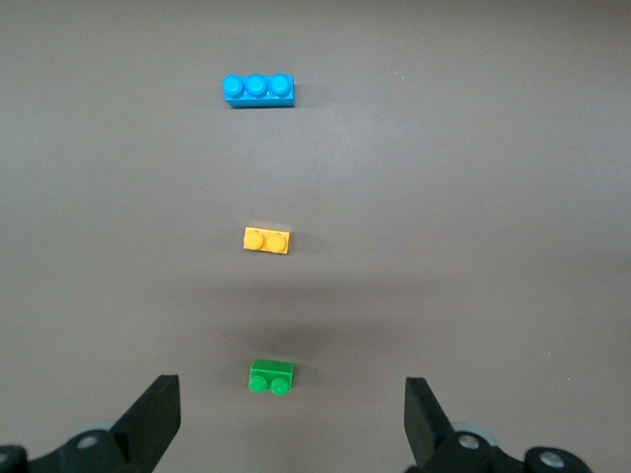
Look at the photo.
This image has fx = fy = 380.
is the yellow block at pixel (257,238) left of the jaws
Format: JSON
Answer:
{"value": true}
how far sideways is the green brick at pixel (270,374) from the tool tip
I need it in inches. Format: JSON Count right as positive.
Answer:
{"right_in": -2.4}
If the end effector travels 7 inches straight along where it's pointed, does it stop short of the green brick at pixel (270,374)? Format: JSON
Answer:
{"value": true}
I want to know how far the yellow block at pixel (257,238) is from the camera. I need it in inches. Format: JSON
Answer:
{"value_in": 21.0}
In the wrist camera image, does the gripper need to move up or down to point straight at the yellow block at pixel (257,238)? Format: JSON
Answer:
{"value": "up"}
